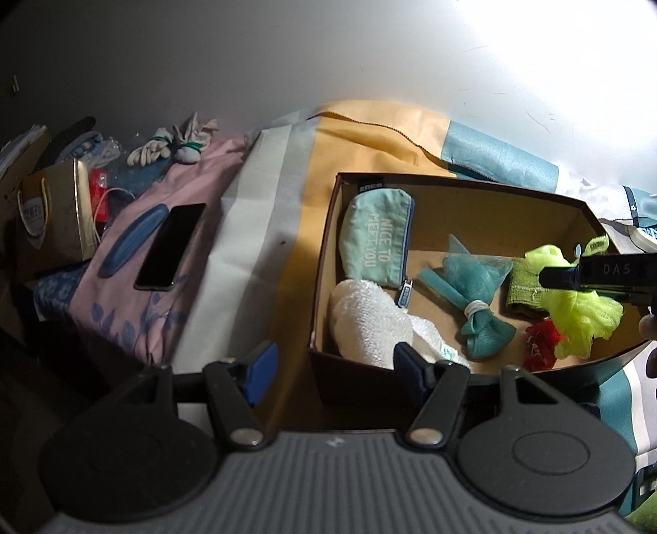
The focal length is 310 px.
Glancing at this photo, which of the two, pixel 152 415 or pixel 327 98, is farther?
pixel 327 98

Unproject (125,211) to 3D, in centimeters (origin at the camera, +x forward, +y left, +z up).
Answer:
(45.1, 39.0, 11.3)

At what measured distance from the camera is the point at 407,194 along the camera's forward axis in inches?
12.20

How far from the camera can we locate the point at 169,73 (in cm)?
50.1

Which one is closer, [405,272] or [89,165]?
[405,272]

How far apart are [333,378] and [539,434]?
16.4 centimetres

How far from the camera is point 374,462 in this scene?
0.168 ft

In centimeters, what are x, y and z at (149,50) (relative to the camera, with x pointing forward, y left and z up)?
(45.4, 43.2, 50.8)

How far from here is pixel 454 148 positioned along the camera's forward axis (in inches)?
18.47

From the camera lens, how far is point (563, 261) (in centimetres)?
22.7

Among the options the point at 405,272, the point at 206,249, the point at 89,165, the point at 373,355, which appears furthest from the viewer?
the point at 89,165

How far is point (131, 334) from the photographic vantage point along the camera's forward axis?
0.332m

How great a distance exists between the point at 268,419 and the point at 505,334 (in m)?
0.249

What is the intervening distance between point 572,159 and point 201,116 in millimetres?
799

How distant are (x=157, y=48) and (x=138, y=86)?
0.402 ft

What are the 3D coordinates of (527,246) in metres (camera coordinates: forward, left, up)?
(0.358, -0.256, 0.036)

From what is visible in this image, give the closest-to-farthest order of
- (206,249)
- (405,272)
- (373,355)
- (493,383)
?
(493,383), (373,355), (405,272), (206,249)

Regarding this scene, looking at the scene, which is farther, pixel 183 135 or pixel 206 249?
pixel 183 135

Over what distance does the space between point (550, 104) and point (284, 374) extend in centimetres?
60.8

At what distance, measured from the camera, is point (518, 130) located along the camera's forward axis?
453 millimetres

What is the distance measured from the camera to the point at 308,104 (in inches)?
20.61

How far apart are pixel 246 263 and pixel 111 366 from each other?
0.981 ft

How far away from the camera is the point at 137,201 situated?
0.469m
